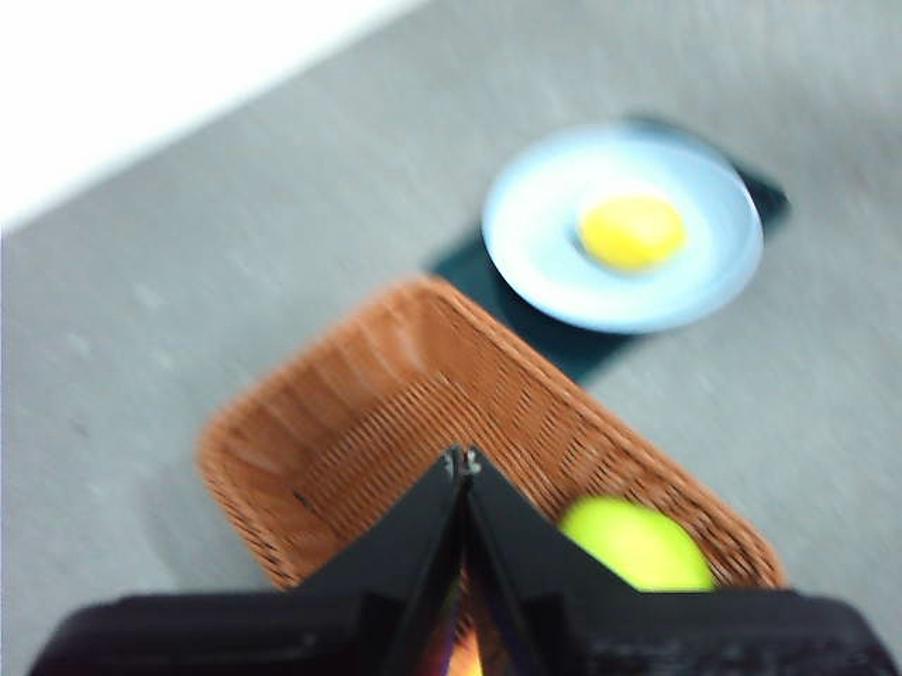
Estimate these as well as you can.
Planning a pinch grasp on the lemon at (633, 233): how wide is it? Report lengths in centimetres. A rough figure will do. Approximately 7 cm.
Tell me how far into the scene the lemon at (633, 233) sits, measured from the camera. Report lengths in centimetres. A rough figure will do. Approximately 46 cm.
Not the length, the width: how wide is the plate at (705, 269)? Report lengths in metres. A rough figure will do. 0.21 m or so.
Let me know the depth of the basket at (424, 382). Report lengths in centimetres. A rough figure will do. Maybe 46 cm.
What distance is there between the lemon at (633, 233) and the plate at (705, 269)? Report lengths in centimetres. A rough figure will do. Straight line: 7 cm.
